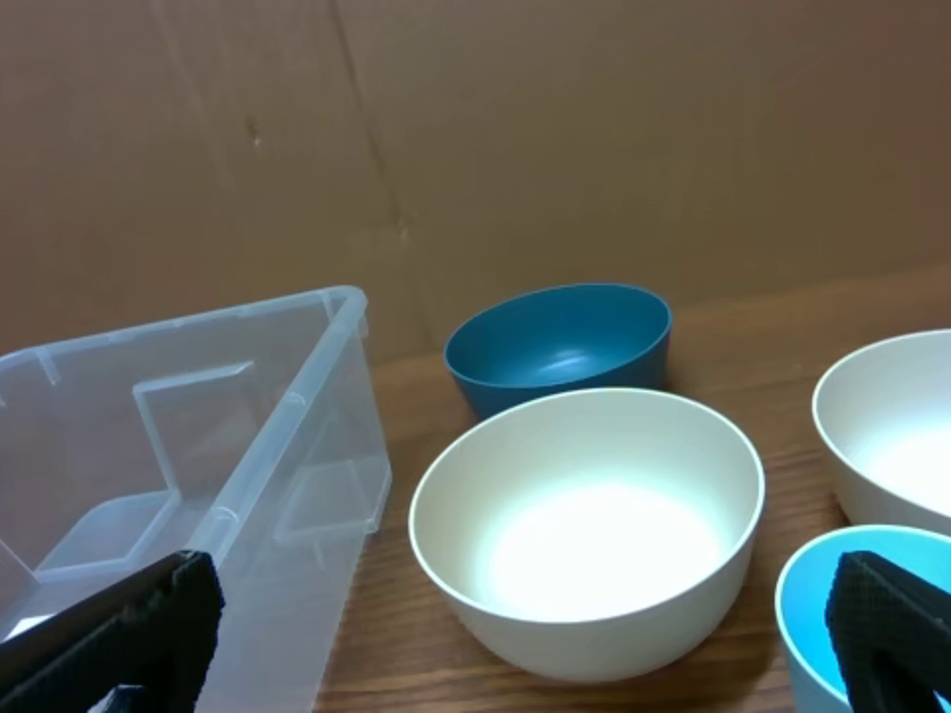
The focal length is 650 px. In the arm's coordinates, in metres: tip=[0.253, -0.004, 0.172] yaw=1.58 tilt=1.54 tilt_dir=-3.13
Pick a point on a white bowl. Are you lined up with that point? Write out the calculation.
White bowl: at (579, 525)
Where the gripper would land, going straight down: below the image
Offset right in the image ≈ -0.001 m
Offset up in the image ≈ 0.220 m
Image right, in the arm's axes = (cos(yaw), sin(yaw)) = (cos(1.58), sin(1.58)) = (-0.009, 1.000)
Image up, in the arm's axes = (-sin(yaw), cos(yaw)) = (-1.000, -0.009)
Move = offset right × image right + offset up × image up = -0.001 × (-0.009, 1.000) + 0.220 × (-1.000, -0.009) = (-0.220, -0.003) m
Target = tip + move = (0.253, -0.004) + (-0.220, -0.003) = (0.033, -0.007) m
Length of the move = √((-0.220)² + (-0.003)²) = 0.220 m
Lined up (within 0.02 m)? 0.220 ≥ 0.02, so no
